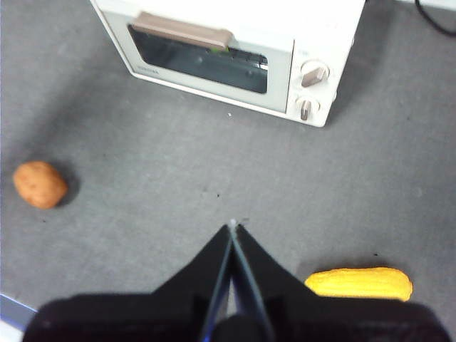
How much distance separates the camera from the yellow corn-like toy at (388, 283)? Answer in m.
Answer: 0.412
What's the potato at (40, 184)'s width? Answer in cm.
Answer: 8.0
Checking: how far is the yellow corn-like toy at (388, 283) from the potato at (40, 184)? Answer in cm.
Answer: 51.3
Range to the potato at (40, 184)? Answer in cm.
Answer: 49.1
